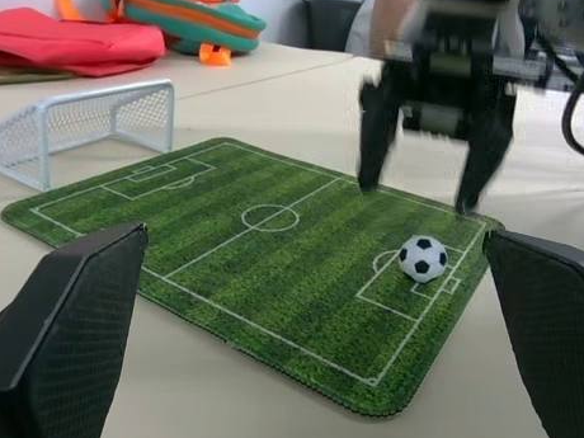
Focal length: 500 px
> what is distance of the goal at (83, 127) to the camera
383 mm
> Measure how far the goal at (83, 127) and the soccer ball at (424, 258) are from each other.
283 mm
> Between the soccer ball at (424, 258) and the spot at (522, 205), which is nearer the lens?
The soccer ball at (424, 258)
> What's the depth of the spot at (491, 8) in this frame?
235 mm
> Which one is more distant from the lens: the spot at (69, 3) or the spot at (565, 305)?
The spot at (69, 3)
